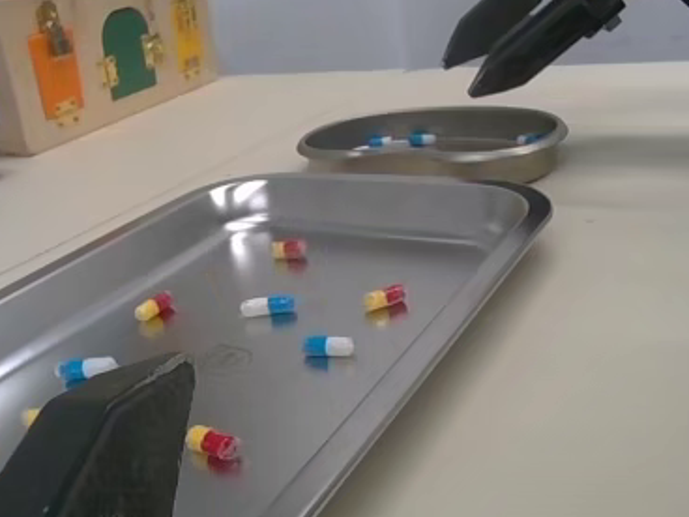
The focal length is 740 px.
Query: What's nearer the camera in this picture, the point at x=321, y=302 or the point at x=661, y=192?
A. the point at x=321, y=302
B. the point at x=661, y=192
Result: A.
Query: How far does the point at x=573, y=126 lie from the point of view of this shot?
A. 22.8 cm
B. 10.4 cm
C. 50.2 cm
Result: C.
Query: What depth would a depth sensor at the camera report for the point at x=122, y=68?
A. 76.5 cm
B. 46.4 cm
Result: A.
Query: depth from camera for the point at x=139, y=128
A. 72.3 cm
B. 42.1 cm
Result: A.
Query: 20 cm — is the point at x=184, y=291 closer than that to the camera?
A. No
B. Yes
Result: A.
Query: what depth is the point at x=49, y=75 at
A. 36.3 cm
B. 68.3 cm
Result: B.
